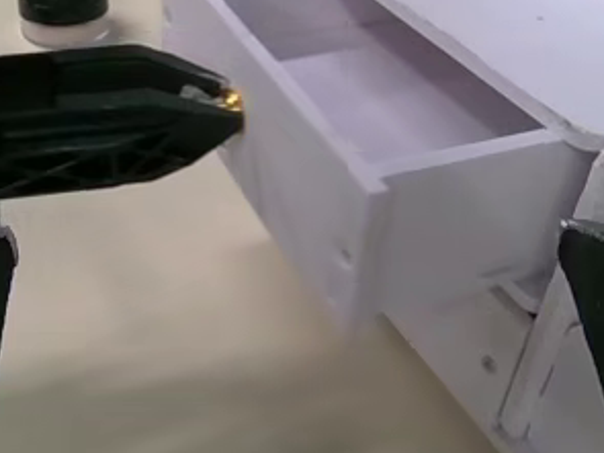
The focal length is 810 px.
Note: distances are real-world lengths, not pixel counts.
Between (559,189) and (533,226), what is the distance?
0.44 inches

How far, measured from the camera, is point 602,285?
97 mm

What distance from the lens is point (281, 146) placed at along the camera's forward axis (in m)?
0.21

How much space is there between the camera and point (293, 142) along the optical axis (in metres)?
0.20

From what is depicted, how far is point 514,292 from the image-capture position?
0.23 metres

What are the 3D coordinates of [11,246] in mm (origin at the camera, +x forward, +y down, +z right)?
(97, 2, -36)

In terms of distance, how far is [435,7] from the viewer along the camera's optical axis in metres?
0.24

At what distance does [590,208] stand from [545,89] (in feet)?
0.10

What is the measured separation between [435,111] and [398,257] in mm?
95

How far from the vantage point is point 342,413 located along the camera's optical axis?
27.4 centimetres

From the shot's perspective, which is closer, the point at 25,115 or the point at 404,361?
the point at 25,115

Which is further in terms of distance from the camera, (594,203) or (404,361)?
(404,361)

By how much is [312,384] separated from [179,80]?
116mm

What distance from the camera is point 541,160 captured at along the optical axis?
0.20 meters

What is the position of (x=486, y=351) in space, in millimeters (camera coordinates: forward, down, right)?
(251, 36, 54)

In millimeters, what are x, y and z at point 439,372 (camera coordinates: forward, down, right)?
(279, 48, 45)

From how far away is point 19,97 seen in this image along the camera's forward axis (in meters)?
0.20

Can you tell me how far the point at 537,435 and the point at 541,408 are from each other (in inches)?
0.46

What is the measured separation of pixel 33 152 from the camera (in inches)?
7.96

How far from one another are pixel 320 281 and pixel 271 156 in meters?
0.04
